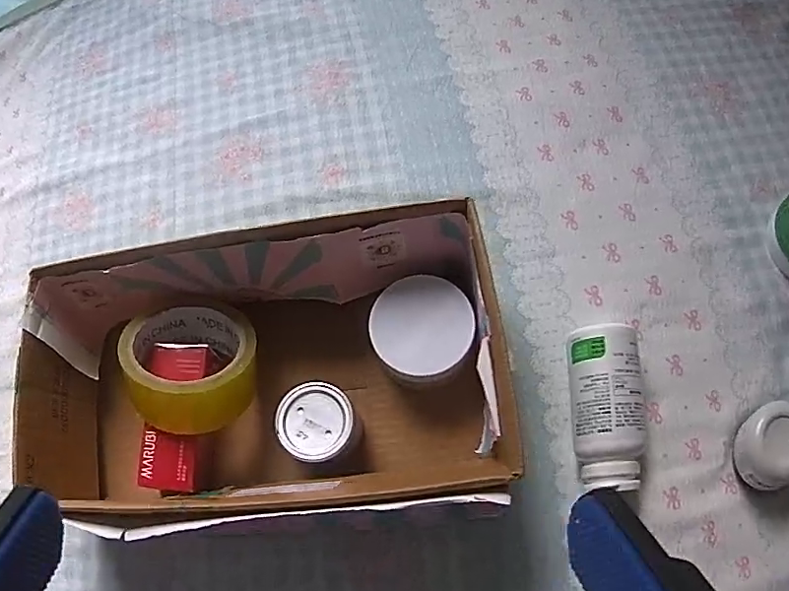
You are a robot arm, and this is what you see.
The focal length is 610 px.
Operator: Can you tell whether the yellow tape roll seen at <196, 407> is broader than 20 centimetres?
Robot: Nope
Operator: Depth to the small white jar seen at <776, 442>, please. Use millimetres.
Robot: 294 millimetres
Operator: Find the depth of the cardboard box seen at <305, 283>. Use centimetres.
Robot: 42.2 centimetres
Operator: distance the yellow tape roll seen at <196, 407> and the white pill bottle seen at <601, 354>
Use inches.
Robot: 10.2 inches
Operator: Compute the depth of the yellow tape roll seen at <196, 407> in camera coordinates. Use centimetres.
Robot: 38.0 centimetres
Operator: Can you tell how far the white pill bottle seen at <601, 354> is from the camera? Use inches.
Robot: 13.6 inches
